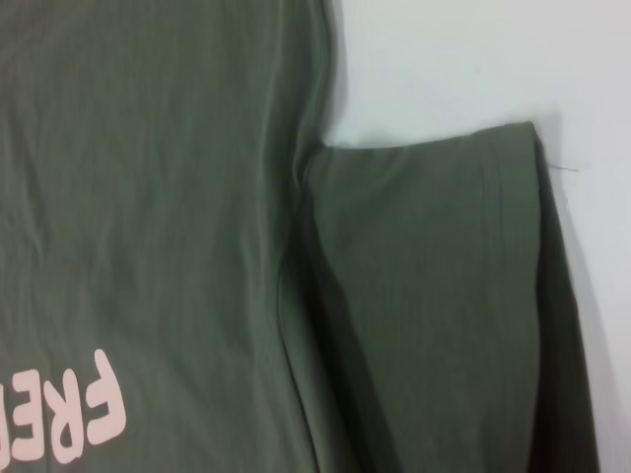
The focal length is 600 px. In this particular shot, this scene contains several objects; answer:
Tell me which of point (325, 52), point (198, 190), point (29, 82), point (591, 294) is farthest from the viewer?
point (29, 82)

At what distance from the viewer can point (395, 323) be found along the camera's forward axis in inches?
8.76

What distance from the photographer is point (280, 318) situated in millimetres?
246

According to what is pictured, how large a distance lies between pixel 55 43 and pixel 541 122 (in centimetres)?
33.1

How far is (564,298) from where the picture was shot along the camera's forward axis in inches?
7.49

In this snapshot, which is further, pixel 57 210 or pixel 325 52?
pixel 57 210

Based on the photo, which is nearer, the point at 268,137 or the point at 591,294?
the point at 591,294

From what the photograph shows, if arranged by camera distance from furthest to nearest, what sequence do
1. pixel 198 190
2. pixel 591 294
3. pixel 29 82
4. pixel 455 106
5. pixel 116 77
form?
pixel 29 82 > pixel 116 77 > pixel 198 190 > pixel 455 106 > pixel 591 294

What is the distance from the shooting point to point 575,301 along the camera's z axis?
188 millimetres

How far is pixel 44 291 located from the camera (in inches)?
14.47

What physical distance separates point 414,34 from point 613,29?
0.073 m

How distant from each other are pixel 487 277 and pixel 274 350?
3.73 inches

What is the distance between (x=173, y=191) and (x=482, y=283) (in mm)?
172

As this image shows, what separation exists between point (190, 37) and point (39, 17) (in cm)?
16.8

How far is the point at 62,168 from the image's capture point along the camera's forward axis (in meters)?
0.375

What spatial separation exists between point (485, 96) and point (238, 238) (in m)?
0.125

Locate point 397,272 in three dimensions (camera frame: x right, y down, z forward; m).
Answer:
(0.029, 0.013, 0.225)

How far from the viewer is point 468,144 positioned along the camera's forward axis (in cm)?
21.5

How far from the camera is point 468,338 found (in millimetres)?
206

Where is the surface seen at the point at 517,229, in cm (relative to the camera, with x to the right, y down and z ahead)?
(6.5, -0.3, 20.0)

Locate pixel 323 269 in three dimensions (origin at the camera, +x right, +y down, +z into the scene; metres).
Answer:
(0.001, 0.012, 0.242)

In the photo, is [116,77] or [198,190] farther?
[116,77]

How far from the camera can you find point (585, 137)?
193mm
